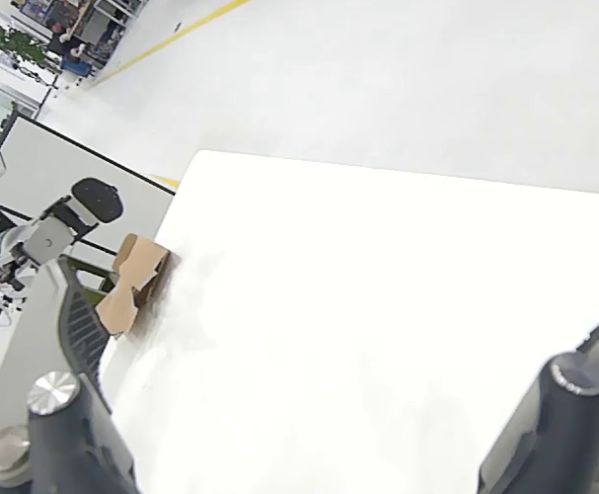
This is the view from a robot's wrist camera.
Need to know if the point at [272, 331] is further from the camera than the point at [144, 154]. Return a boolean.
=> False
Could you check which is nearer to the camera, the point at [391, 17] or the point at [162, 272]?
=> The point at [162, 272]
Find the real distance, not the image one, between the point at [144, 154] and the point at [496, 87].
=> 8.4 ft
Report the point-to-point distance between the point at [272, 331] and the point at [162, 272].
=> 1.1 ft
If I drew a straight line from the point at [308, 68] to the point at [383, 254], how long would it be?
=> 6.0 ft
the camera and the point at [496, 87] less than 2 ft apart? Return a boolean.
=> False
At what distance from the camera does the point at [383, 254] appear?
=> 1.3 ft
